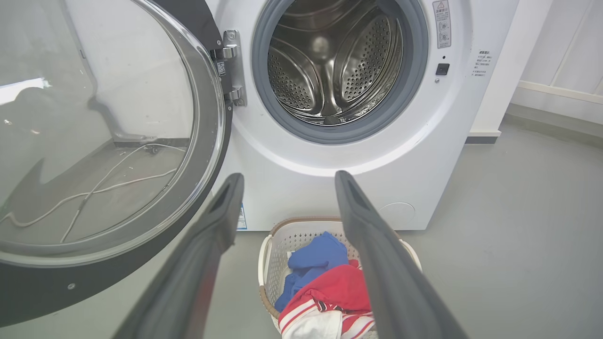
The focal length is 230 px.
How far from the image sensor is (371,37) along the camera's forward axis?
2.510ft

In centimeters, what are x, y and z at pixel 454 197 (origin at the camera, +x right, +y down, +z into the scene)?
(57.8, 12.6, 84.9)

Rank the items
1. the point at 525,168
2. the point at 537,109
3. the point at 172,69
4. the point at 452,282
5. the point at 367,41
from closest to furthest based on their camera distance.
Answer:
the point at 172,69, the point at 452,282, the point at 367,41, the point at 525,168, the point at 537,109

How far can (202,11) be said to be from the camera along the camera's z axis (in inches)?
13.20

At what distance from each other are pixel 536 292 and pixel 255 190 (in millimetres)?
758

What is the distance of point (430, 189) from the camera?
59.7 centimetres

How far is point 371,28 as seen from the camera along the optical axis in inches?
29.43

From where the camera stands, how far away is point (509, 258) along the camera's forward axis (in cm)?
62.9

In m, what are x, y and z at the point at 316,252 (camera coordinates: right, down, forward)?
(0.037, 0.200, 0.518)

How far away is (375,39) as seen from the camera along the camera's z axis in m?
0.77

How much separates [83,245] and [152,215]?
0.08 metres

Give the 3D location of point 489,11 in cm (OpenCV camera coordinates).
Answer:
(33.0, -26.6, 38.0)

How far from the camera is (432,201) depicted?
618 mm

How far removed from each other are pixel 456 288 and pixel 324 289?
15.37 inches

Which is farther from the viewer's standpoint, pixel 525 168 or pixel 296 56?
pixel 525 168

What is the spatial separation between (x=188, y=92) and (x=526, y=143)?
5.270 feet

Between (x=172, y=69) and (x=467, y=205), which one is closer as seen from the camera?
(x=172, y=69)

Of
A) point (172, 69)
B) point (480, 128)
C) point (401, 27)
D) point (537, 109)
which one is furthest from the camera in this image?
point (537, 109)

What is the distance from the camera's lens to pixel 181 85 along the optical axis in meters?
0.31

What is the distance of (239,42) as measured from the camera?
428 mm

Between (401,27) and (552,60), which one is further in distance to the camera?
(552,60)

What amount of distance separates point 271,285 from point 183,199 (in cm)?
26.2

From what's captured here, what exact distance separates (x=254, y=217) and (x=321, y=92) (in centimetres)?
50.2
